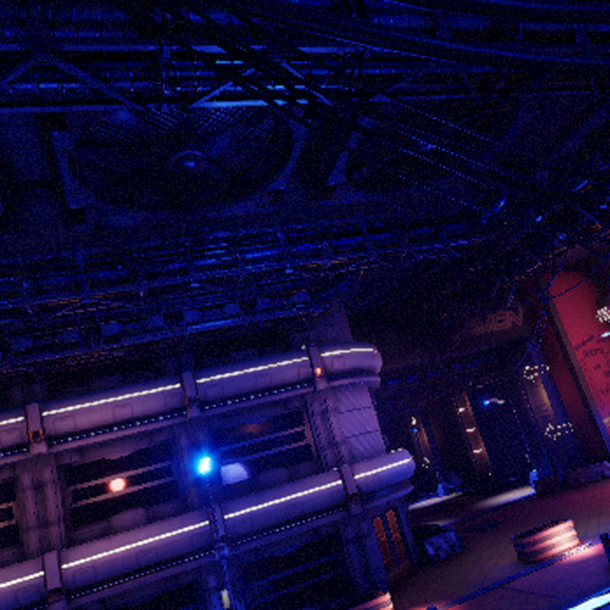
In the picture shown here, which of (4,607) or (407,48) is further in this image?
(4,607)

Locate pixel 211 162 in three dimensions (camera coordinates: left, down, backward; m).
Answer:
(2.13, -3.32, -13.05)

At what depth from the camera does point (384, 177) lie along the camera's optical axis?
15.9m

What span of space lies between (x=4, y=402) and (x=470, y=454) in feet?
113

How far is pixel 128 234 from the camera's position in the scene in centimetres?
1673

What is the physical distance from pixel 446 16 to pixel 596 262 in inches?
1250

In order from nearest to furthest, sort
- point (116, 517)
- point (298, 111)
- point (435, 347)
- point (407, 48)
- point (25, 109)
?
point (407, 48) < point (25, 109) < point (298, 111) < point (116, 517) < point (435, 347)

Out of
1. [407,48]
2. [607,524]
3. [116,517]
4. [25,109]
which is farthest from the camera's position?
[607,524]

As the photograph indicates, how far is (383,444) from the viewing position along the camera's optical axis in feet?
77.0

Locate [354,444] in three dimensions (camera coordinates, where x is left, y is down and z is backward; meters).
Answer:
(-2.03, 5.47, -22.14)

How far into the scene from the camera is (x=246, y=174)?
13.9 meters

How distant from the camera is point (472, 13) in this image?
2888 mm

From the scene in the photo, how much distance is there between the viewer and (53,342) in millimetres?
17540

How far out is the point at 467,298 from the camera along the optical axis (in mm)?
27616

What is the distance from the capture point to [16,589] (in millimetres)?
16986

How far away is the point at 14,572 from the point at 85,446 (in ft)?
13.2

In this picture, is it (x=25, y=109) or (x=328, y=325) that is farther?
(x=328, y=325)

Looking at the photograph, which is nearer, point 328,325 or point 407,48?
point 407,48

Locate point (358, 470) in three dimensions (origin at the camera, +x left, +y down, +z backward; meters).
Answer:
(-2.03, 6.10, -20.75)

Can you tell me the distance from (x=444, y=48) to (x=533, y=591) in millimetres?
16948

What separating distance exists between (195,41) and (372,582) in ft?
63.3

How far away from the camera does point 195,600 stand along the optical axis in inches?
753

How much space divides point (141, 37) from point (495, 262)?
20.9 meters
